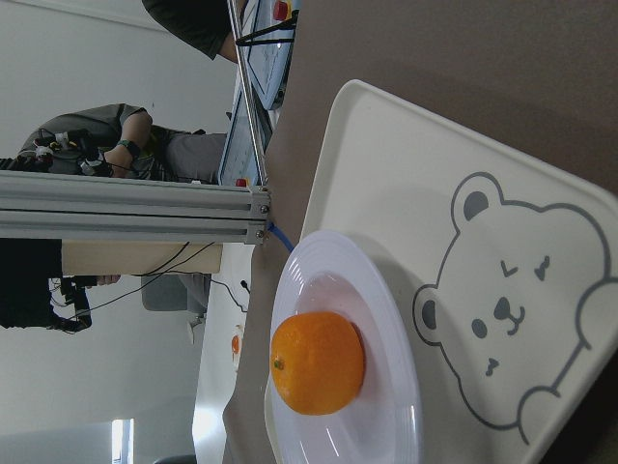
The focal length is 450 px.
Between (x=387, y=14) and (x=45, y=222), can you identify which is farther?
(x=45, y=222)

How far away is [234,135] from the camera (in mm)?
1032

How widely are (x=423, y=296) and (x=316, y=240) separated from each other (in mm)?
101

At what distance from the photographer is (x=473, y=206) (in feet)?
0.752

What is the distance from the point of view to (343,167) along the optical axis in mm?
366

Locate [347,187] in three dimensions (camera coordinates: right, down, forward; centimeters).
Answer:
(3.0, -3.5, 35.7)

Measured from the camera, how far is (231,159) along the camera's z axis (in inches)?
41.78

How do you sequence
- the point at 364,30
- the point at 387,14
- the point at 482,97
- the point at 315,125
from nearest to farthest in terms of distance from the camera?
1. the point at 482,97
2. the point at 387,14
3. the point at 364,30
4. the point at 315,125

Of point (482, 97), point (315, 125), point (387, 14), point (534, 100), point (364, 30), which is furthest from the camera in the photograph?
point (315, 125)

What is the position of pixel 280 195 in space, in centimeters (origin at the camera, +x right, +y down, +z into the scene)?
(-3.2, -3.9, 49.9)

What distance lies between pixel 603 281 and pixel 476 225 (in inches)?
2.71

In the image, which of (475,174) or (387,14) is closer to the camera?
(475,174)

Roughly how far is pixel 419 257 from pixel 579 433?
0.393 feet

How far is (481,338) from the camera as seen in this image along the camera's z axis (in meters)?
0.222

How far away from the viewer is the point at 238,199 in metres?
0.503

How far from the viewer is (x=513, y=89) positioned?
0.690ft

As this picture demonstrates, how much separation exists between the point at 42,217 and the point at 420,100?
36.8 centimetres

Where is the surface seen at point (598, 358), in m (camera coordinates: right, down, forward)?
(0.108, 0.048, 0.166)

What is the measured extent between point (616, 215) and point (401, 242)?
0.136m

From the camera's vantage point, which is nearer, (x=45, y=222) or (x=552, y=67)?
(x=552, y=67)

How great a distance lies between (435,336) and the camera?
0.833 ft

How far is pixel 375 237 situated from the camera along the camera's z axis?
12.43 inches

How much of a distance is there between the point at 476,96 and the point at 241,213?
0.328m
